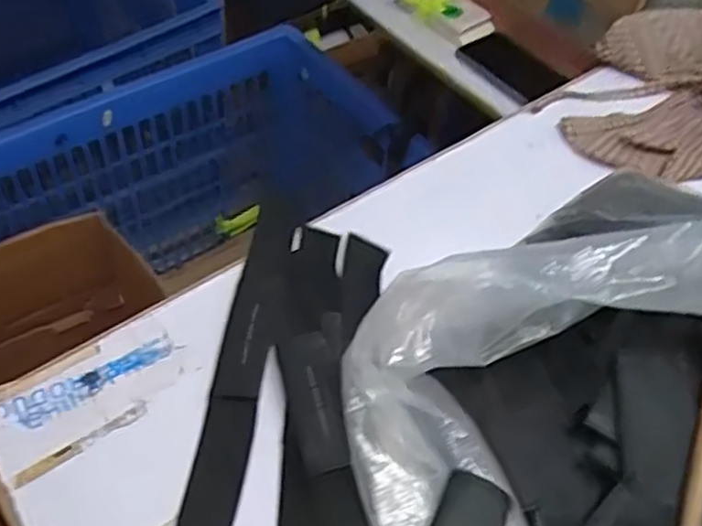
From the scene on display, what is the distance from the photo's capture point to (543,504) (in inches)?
18.04

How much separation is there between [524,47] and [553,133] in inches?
9.77

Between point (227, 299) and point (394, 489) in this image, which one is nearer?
point (394, 489)

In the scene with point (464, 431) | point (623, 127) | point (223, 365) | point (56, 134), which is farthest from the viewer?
point (56, 134)

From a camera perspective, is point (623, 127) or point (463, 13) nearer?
point (623, 127)

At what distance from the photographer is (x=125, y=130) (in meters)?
1.150

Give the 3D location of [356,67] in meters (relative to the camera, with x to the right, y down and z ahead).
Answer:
(0.007, -0.400, 1.512)

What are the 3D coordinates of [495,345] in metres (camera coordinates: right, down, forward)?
(0.091, 0.053, 0.469)

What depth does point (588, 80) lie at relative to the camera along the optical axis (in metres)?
0.776

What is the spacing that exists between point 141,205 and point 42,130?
0.288 meters

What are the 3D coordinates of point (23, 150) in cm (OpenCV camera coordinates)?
(-47.7, -16.2, 104.0)

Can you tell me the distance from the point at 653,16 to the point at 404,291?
1.612ft

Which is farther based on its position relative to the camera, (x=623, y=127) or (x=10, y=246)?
(x=10, y=246)

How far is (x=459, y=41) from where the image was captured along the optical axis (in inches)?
35.96

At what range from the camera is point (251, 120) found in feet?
4.287

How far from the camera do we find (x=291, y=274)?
58.4cm

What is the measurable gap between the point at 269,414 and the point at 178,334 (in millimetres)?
97

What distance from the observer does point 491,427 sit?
48.0 cm

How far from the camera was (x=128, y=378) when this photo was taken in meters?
0.516

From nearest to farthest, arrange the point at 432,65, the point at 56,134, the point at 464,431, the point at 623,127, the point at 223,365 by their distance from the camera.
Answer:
the point at 464,431 → the point at 223,365 → the point at 623,127 → the point at 432,65 → the point at 56,134

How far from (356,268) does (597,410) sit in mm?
211

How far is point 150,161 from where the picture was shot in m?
1.239

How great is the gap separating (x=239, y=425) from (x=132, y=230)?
0.914 m
